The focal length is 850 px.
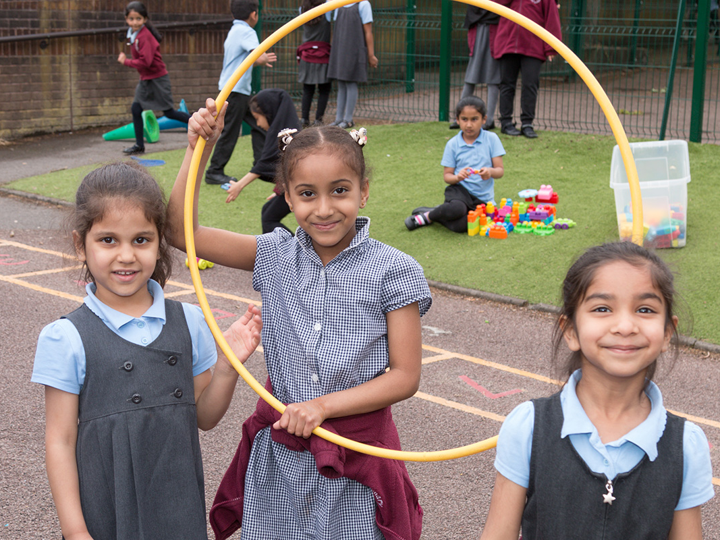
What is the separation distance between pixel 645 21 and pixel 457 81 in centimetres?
385

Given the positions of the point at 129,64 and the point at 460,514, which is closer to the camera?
the point at 460,514

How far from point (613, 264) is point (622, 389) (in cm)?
30

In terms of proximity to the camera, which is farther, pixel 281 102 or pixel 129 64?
pixel 129 64

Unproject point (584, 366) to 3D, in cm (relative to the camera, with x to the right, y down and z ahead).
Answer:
(55, 23, 206)

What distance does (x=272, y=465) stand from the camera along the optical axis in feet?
8.61

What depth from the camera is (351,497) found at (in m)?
2.55

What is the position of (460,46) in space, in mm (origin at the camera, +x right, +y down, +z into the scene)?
(1915, -4247, 16140)

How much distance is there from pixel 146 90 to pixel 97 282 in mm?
10203

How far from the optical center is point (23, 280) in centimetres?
724

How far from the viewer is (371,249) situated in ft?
8.47

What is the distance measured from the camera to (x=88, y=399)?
7.52 feet

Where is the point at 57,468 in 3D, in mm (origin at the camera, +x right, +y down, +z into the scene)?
(-803, 526, 2252)

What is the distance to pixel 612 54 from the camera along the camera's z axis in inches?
535

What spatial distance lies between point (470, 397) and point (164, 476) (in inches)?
120

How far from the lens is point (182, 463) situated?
94.4 inches

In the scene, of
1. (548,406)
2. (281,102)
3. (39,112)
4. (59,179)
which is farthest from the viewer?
(39,112)

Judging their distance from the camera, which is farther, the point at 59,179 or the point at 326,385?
the point at 59,179

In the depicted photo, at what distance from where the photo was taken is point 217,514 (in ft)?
8.90

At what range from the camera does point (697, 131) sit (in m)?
10.7

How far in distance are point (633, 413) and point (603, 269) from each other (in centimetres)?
35

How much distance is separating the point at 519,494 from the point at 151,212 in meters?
1.28

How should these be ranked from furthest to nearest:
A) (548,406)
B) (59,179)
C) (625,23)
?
(625,23) > (59,179) > (548,406)
